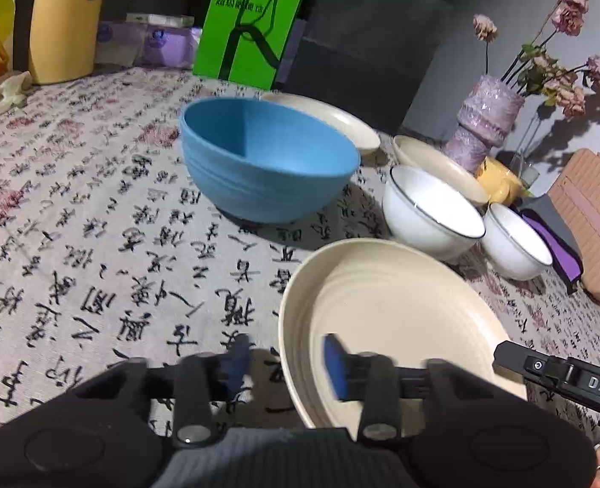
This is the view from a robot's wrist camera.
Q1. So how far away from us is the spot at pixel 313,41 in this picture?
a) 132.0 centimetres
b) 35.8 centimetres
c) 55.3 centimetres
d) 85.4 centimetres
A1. c

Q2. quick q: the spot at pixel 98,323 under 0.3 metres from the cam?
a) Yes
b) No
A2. a

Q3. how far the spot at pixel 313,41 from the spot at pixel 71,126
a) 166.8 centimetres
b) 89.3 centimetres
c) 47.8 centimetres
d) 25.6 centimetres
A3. c

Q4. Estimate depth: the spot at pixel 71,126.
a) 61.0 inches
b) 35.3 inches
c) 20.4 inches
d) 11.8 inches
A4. d

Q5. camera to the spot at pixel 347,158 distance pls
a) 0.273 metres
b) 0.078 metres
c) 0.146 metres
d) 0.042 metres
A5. a

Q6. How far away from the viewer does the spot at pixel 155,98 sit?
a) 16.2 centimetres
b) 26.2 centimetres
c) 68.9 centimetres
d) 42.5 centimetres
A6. d

